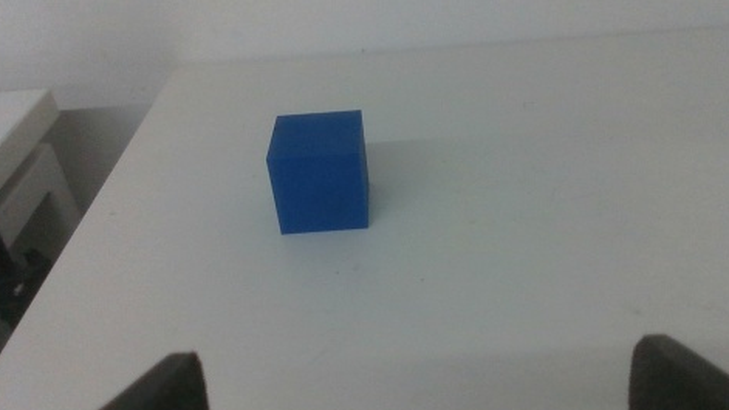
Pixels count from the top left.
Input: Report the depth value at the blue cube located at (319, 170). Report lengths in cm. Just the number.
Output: 37.4
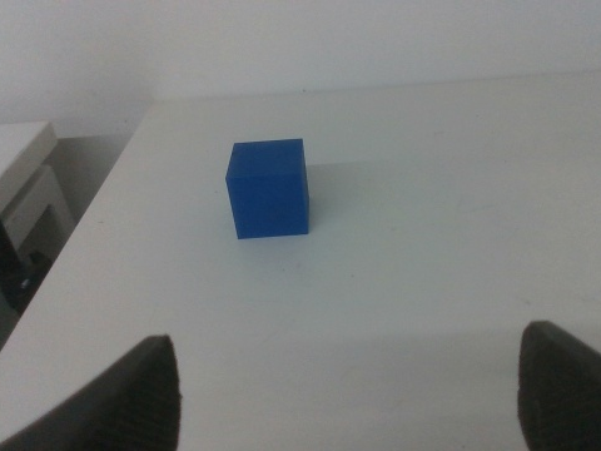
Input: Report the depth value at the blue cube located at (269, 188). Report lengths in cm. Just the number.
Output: 37.4
